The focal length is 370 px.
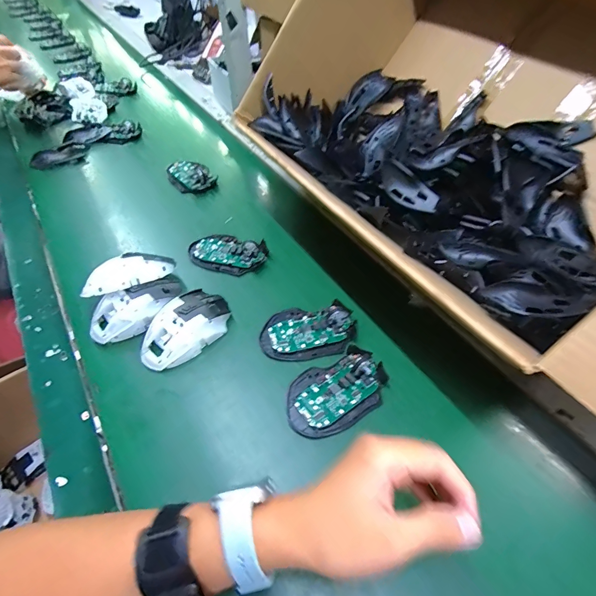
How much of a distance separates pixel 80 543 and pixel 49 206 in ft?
1.871

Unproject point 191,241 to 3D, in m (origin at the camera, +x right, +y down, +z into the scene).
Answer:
(-0.159, -0.085, 0.546)

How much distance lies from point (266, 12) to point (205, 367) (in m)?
0.604

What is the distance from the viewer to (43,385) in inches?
15.74

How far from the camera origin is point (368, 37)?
559 millimetres

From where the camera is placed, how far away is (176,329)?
416mm

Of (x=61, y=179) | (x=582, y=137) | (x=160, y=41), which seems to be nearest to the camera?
(x=582, y=137)

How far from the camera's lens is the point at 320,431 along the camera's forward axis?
0.365 m

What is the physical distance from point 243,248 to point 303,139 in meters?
0.181

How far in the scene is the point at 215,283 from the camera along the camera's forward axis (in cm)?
50.1

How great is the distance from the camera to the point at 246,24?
25.83 inches

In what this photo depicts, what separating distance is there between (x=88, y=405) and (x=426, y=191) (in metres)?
0.450

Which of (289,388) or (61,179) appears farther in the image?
(61,179)

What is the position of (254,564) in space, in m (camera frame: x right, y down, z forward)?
(-0.029, 0.178, 0.244)

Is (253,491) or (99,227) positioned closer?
(253,491)

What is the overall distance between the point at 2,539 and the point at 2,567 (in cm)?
1.9

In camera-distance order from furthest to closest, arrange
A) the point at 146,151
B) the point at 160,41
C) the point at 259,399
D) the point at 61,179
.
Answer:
the point at 160,41 > the point at 146,151 > the point at 61,179 > the point at 259,399

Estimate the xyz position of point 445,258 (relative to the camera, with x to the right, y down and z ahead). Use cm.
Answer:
(17.3, -4.6, 43.0)

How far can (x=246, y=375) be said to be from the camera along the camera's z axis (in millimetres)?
407

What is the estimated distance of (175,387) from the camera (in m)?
0.398

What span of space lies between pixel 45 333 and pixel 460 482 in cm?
47.2

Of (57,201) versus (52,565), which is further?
(57,201)

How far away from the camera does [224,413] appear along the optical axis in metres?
0.379
